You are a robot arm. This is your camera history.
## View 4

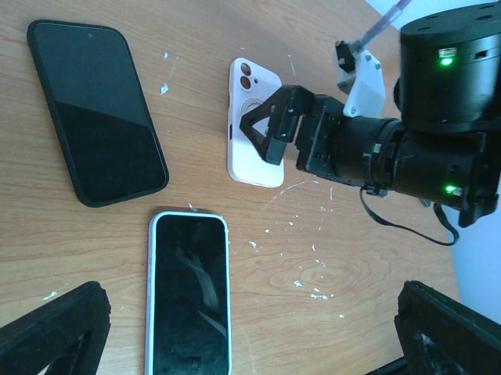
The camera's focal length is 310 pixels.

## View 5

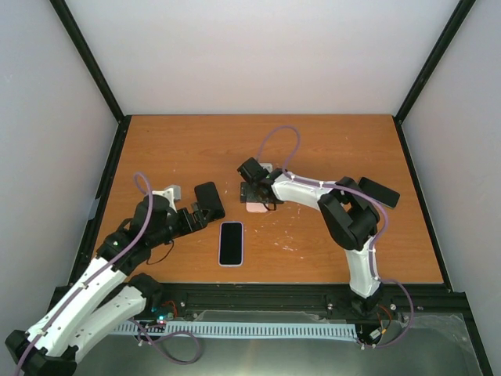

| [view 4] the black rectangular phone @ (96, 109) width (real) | 7.6 cm |
